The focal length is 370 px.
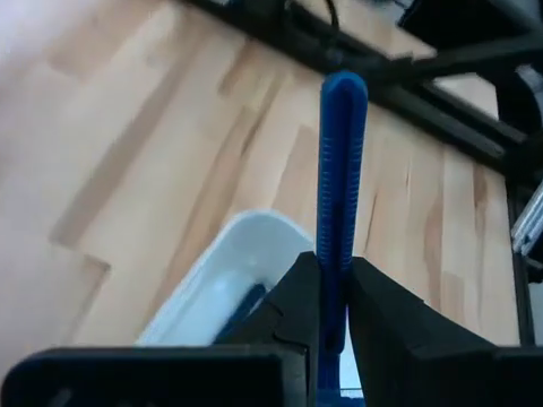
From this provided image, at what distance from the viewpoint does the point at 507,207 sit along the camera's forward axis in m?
0.425

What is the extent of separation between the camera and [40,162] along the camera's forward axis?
0.264 m

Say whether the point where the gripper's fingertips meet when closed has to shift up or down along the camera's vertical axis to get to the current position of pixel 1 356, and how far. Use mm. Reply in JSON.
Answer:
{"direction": "down", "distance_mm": 63}

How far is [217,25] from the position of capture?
15.42 inches

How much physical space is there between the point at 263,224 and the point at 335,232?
4.94 inches

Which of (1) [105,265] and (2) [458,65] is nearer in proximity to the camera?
(1) [105,265]

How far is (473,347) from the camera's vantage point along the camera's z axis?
54 mm

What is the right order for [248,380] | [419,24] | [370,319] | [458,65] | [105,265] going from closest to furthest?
[248,380] < [370,319] < [105,265] < [458,65] < [419,24]

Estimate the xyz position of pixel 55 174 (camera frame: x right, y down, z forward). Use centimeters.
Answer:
(-14.9, -2.0, 26.4)

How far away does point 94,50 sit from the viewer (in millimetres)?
323

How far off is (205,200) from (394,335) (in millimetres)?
244

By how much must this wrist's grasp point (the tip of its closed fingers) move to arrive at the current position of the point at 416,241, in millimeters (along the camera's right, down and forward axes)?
(124, 17, 240)

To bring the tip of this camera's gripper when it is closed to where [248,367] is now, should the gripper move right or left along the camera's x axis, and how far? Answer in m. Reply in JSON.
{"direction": "left", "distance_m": 0.020}

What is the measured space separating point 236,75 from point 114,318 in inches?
9.76

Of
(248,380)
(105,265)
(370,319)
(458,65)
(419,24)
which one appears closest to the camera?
(248,380)

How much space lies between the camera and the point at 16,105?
27.7 centimetres

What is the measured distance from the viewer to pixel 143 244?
26.1cm

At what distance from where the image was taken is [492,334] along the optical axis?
1.071 feet

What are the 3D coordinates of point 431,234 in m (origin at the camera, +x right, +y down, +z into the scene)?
(0.162, 0.032, 0.359)

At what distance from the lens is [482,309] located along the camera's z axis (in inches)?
13.23

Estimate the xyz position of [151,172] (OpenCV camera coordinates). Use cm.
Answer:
(-9.2, -2.4, 28.8)

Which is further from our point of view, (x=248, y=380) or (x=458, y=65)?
(x=458, y=65)

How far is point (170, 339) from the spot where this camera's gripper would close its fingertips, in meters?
0.165

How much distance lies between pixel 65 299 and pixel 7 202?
7.4cm

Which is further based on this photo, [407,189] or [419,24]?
[419,24]

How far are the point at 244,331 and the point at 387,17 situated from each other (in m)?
0.573

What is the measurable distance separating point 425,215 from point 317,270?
31.4cm
